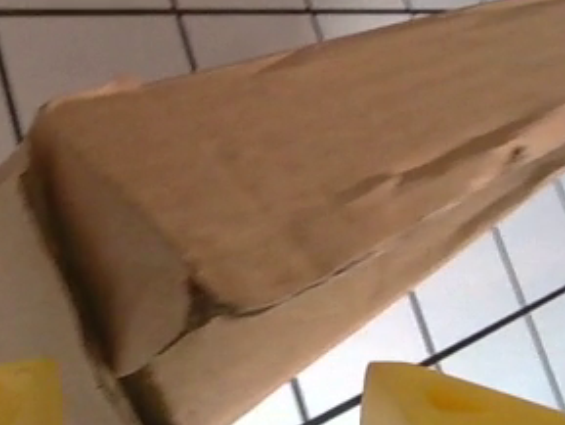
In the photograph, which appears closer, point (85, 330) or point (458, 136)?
point (85, 330)

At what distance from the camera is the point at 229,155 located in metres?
0.13

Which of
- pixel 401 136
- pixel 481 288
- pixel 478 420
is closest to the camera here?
pixel 478 420

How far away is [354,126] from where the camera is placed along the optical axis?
0.496ft

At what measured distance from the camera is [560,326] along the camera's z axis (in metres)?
0.52

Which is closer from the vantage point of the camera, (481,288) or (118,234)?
(118,234)

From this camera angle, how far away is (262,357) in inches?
5.06

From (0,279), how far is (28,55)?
19.3 cm

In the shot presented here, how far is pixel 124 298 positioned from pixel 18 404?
3.9cm

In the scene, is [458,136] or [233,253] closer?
[233,253]

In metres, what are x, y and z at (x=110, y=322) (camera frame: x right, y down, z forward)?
(-0.027, 0.017, 0.121)

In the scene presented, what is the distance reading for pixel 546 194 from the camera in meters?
0.56

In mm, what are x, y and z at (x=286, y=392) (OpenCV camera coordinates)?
(1, 78, 353)

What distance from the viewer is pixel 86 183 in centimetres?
11.5

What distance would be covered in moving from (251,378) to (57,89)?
0.712 ft

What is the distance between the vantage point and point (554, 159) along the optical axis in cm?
21.0

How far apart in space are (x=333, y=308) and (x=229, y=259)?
0.04 metres

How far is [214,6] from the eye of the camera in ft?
1.27

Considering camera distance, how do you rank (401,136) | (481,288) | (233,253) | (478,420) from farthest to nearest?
1. (481,288)
2. (401,136)
3. (233,253)
4. (478,420)

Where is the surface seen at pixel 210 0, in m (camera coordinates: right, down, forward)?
(-0.037, -0.108, 0.385)

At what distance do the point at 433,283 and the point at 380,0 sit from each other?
179 mm

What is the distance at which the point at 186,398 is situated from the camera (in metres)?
0.12

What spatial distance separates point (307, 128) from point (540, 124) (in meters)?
0.07
